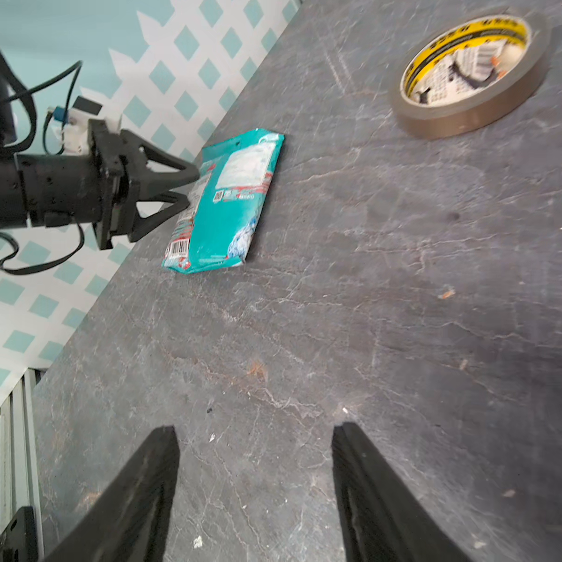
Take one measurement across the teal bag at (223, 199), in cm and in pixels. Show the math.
Physical size ≈ 16.7 cm
Edge pixels: (200, 271), (246, 132)
Size in the image = √((246 - 200)² + (271 - 132)²) = 146 px
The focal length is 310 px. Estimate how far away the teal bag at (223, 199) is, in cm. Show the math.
Distance = focal length × physical size / size in the image = 310 × 16.7 / 146 = 35.5 cm
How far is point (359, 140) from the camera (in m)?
0.288
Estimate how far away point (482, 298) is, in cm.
17.8
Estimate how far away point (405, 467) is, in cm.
16.5
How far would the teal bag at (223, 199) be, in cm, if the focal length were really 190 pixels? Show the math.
Distance = focal length × physical size / size in the image = 190 × 16.7 / 146 = 21.7 cm
